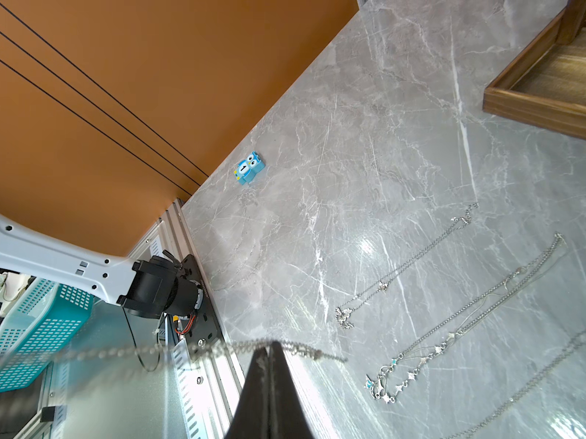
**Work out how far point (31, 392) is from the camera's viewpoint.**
approx. 630 mm

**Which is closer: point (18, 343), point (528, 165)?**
point (528, 165)

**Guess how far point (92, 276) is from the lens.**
approx. 324 mm

